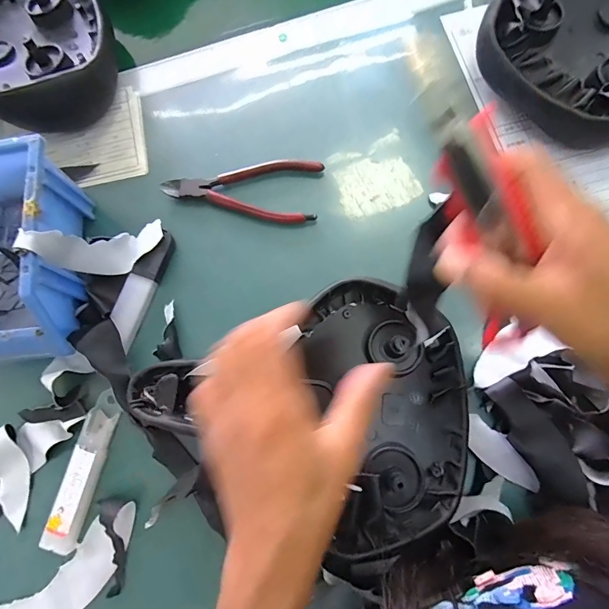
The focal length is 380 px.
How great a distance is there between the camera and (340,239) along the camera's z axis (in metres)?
0.362

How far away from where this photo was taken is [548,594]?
0.166 m

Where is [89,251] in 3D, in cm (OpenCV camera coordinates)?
(-19.1, -4.7, 33.5)

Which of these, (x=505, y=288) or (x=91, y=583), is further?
(x=91, y=583)

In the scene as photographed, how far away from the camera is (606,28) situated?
34.1 cm

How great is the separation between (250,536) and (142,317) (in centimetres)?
22.2

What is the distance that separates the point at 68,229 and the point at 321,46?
1.060ft

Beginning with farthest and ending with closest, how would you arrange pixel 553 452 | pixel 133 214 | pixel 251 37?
1. pixel 251 37
2. pixel 133 214
3. pixel 553 452

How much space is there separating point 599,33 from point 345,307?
349 millimetres

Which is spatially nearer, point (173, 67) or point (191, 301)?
point (191, 301)

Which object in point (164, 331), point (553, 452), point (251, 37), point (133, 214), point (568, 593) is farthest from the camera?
point (251, 37)

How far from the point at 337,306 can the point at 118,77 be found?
0.364 m

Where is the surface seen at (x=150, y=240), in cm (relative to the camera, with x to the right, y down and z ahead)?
(-14.3, -5.9, 34.9)

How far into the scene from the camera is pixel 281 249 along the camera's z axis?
0.364 m

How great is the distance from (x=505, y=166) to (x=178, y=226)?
28.3 cm

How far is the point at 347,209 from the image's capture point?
365 mm

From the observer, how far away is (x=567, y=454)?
0.282m

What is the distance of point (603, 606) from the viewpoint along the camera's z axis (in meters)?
0.151

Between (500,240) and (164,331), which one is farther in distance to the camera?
(164,331)

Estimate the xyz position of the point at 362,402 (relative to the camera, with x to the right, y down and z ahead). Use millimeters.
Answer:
(33, 55, 211)

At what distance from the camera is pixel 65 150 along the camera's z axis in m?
0.395

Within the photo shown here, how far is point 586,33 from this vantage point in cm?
34.3

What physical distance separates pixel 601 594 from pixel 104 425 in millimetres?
340
